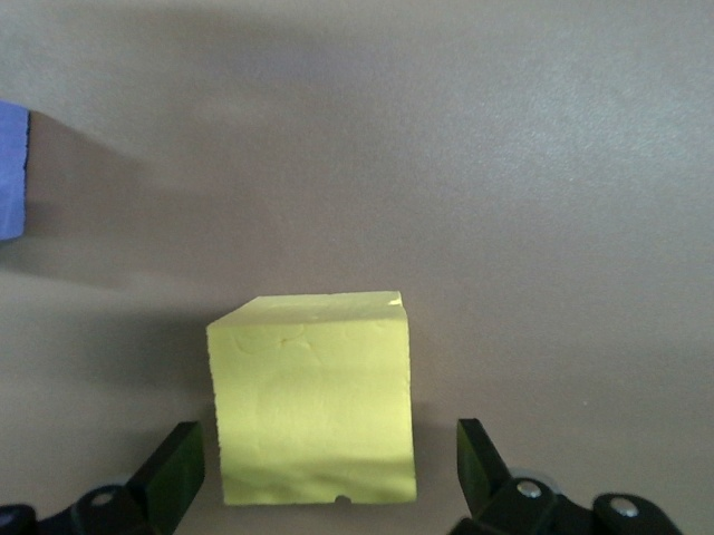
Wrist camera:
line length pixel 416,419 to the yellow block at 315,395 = 7.9 centimetres
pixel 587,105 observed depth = 17.2 centimetres
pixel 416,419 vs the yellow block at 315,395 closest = the yellow block at 315,395
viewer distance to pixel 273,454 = 12.7 centimetres
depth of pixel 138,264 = 19.4 centimetres
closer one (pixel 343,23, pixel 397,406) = pixel 397,406
